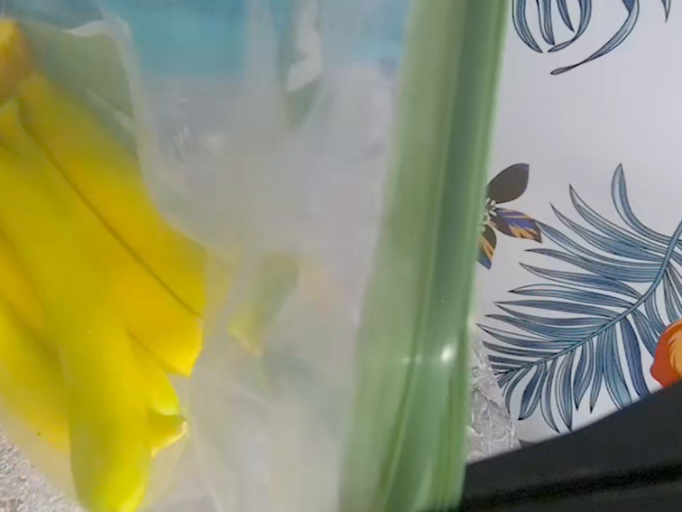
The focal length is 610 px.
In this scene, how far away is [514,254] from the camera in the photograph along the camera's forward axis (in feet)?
2.374

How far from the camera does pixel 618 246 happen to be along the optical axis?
0.662 metres

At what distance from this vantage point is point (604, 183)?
657mm

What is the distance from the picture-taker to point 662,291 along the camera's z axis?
64.7 cm

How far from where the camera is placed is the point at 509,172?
71.0cm

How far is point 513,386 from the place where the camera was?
2.483 feet

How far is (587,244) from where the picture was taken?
678mm

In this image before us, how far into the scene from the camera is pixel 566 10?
64.6 centimetres

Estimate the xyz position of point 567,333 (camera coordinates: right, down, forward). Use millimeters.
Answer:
(252, 82, 709)

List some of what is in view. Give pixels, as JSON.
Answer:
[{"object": "zip strip", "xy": [429, 221]}]

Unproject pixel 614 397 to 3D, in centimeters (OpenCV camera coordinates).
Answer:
(29.7, 14.6, 69.3)
